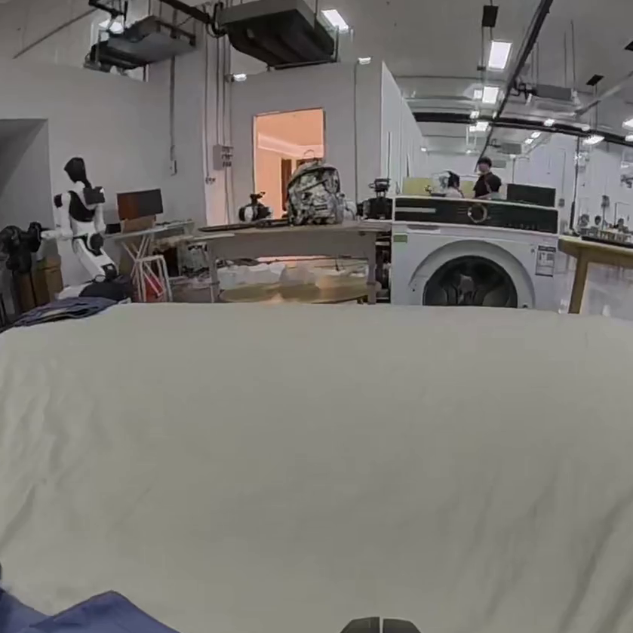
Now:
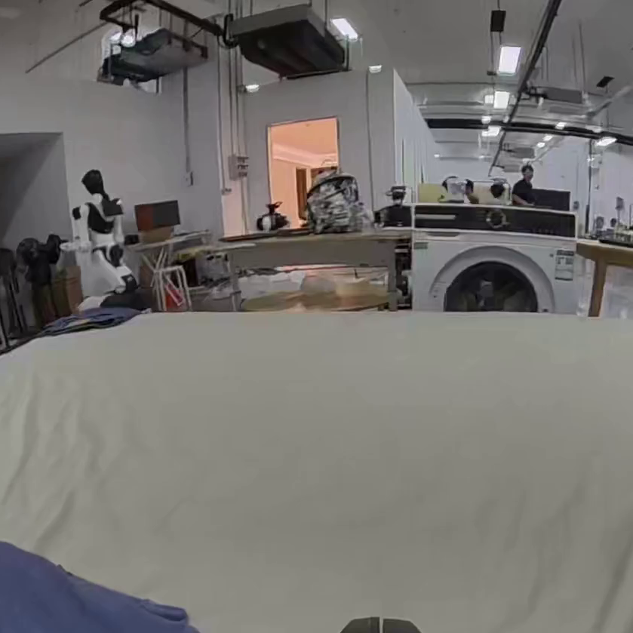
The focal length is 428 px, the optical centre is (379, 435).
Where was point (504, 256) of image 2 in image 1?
[484, 251]
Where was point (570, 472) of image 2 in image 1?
[541, 471]
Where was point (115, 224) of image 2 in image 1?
[96, 212]
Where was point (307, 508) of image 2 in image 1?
[271, 505]
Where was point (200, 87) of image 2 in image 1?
[187, 76]
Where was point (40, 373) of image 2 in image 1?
[14, 363]
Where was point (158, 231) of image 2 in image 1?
[139, 219]
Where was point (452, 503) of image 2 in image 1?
[418, 501]
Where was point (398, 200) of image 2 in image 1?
[382, 192]
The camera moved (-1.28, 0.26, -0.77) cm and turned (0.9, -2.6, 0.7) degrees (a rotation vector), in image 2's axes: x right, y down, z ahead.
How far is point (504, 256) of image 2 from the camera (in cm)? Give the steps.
Match in image 1: (484, 251)
Lens distortion: too large to triangulate
Estimated depth ≈ 136.6 cm
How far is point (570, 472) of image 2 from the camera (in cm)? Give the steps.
Match in image 1: (541, 471)
Lens distortion: too large to triangulate
Estimated depth ≈ 40.3 cm
